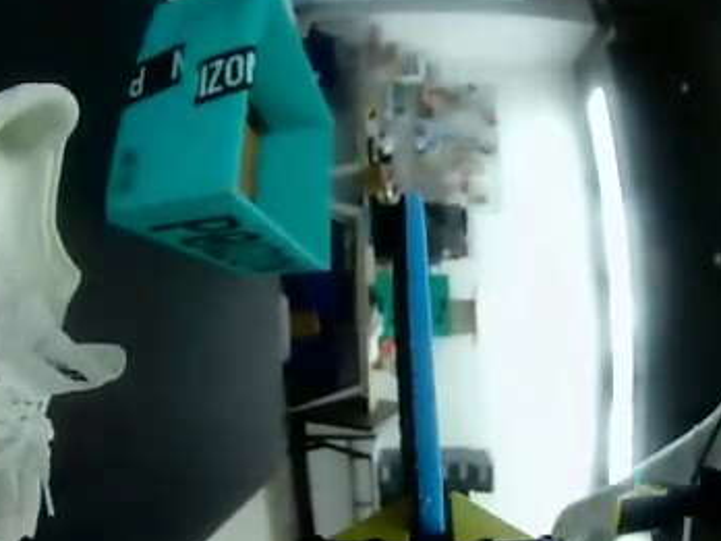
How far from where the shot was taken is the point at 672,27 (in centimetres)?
260.1

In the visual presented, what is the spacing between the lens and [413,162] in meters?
3.241

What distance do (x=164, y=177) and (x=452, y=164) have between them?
3076 mm

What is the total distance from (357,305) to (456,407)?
1.027m

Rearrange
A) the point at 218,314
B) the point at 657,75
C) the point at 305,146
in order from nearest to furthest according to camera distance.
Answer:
the point at 218,314 < the point at 305,146 < the point at 657,75

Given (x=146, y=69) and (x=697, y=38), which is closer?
(x=146, y=69)

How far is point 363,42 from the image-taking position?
3.161 metres

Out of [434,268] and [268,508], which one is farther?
[434,268]

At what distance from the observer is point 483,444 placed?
9.232 ft

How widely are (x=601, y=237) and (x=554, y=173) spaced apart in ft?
2.132

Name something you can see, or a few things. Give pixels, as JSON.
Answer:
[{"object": "insole", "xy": [417, 343]}]

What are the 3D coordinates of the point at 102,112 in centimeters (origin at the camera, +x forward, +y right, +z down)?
(37.5, -27.1, -16.8)

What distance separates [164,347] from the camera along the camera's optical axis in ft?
1.635

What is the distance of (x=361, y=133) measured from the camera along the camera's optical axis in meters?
2.809

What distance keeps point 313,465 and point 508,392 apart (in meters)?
1.512

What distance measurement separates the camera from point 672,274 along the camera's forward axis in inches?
103.53

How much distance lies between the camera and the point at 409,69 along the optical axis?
3.312 m

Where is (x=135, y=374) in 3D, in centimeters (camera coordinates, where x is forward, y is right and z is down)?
(43.2, -25.4, 10.4)
